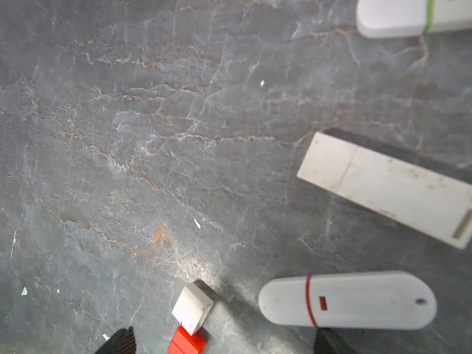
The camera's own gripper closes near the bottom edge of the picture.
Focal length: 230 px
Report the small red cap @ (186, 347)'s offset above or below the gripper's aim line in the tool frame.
1.0 inches down
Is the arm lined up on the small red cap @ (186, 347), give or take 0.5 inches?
no
